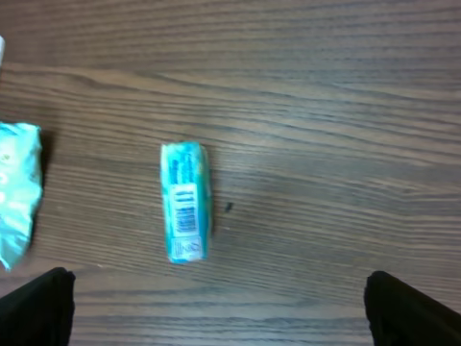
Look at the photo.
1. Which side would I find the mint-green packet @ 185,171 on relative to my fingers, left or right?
left
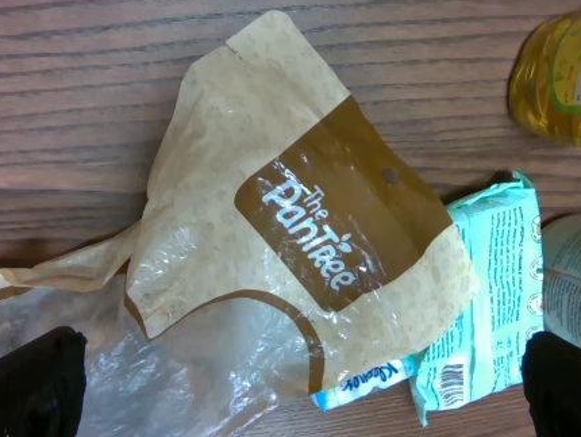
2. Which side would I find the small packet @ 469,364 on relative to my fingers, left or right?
right
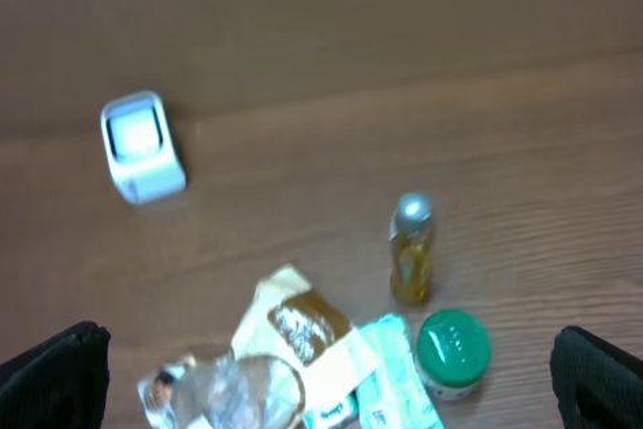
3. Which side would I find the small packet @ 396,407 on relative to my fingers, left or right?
right
